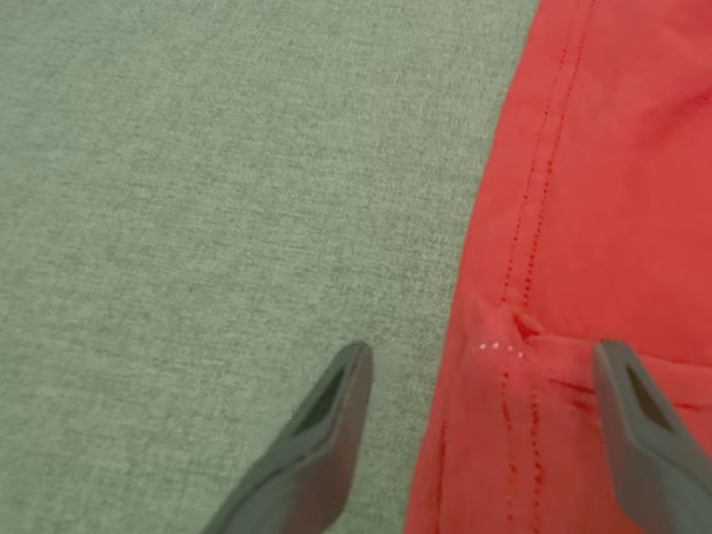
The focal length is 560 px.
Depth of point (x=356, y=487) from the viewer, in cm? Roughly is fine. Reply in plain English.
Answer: Looking through the camera, point (x=356, y=487) is about 11 centimetres away.
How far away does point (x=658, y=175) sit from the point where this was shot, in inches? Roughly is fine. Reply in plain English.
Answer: Point (x=658, y=175) sits 6 inches from the camera.
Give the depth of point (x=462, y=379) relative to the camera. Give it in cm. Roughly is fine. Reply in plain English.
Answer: Relative to the camera, point (x=462, y=379) sits at a depth of 11 centimetres.
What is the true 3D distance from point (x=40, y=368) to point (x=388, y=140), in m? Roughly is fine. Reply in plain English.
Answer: The straight-line distance between point (x=40, y=368) and point (x=388, y=140) is 0.10 metres.
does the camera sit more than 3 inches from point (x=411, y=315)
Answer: Yes
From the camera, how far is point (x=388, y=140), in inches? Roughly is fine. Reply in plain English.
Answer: Point (x=388, y=140) sits 6 inches from the camera.
